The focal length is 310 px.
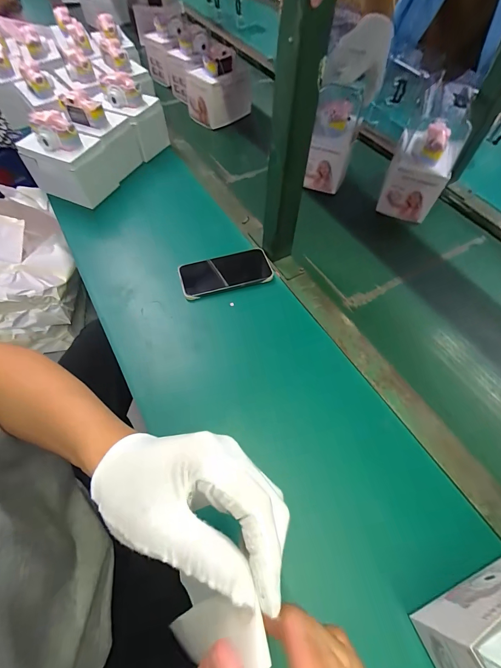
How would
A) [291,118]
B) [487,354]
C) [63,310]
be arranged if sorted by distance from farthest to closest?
[63,310] → [487,354] → [291,118]

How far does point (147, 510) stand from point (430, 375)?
18.30 inches

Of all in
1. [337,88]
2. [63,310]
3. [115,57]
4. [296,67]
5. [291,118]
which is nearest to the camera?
[296,67]

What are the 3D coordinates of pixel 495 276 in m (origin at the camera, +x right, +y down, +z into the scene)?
(0.488, -0.114, 0.635)

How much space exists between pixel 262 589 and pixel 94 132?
0.803 metres

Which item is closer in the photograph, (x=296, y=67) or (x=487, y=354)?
(x=296, y=67)

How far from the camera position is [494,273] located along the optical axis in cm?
63.4

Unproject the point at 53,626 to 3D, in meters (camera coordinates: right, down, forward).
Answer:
(-0.195, 0.291, 0.297)

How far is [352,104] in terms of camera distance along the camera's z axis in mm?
613

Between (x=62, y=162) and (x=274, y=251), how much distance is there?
0.437 meters

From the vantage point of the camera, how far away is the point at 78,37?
33.30 inches

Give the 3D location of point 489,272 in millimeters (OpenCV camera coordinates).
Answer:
(476, -122, 635)

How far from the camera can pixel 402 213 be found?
0.663m

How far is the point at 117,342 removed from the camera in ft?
1.608

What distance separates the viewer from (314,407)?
0.527m

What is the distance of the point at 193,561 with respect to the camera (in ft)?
0.489

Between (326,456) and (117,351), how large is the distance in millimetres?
388

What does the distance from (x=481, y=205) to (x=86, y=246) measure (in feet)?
2.699

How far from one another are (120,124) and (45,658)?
83.3 cm

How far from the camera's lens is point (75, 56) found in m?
0.769

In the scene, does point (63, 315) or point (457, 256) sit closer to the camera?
point (457, 256)

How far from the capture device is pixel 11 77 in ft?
2.466
